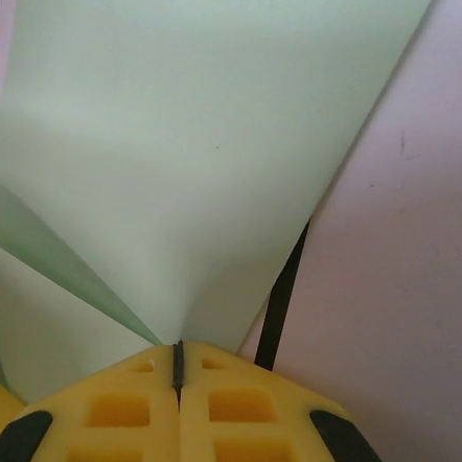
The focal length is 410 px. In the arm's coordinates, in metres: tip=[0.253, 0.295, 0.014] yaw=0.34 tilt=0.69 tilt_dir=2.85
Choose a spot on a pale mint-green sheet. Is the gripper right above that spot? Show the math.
Pale mint-green sheet: at (202, 148)
Spot straight below the gripper: (188, 361)
Offset right in the picture ≈ 0.005 m
Offset up in the picture ≈ 0.048 m
Picture right, in the arm's axes = (cos(yaw), sin(yaw)) = (cos(0.34), sin(0.34)) = (0.943, 0.333)
Picture up, in the arm's axes = (-sin(yaw), cos(yaw)) = (-0.333, 0.943)
Move = offset right × picture right + offset up × picture up = 0.005 × (0.943, 0.333) + 0.048 × (-0.333, 0.943) = (-0.011, 0.047) m
Target = tip + move = (0.253, 0.295) + (-0.011, 0.047) = (0.242, 0.342) m
Distance to move = √((-0.011)² + 0.047²) = 0.048 m
Lined up (within 0.02 m)? 0.048 ≥ 0.02, so no
